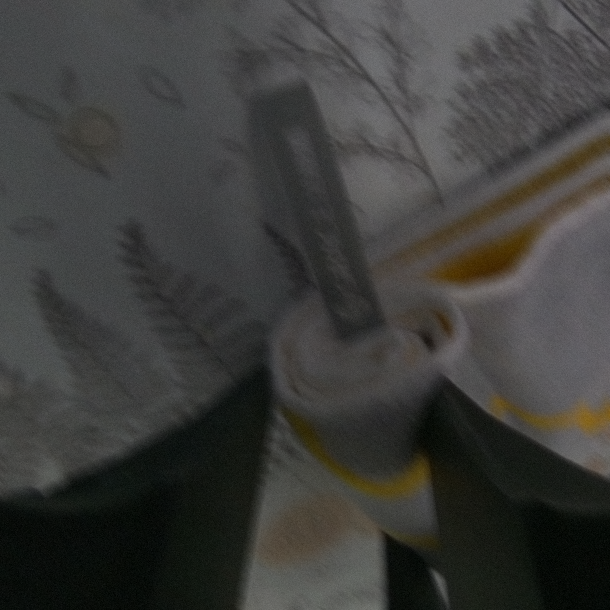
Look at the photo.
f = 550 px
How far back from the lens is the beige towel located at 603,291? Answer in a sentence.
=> The beige towel located at 603,291 appears at a camera distance of 17.6 centimeters.
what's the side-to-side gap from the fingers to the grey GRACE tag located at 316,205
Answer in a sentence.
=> The left/right displacement of the grey GRACE tag located at 316,205 relative to the tool tip is 0.6 centimeters left.
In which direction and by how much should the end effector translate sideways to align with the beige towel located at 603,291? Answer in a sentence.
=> Taken left-right from the claw, the beige towel located at 603,291 is located 8.3 centimeters right.
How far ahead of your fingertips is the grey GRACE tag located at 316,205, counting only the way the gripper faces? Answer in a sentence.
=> To be level with the grey GRACE tag located at 316,205, the gripper must still advance 1.3 centimeters.
